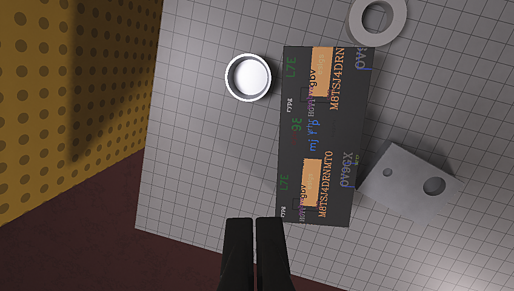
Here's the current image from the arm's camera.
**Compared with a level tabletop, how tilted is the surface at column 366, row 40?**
about 0°

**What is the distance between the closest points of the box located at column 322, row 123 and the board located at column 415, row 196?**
about 0.02 m

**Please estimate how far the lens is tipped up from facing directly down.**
about 18°

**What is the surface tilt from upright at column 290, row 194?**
about 90°

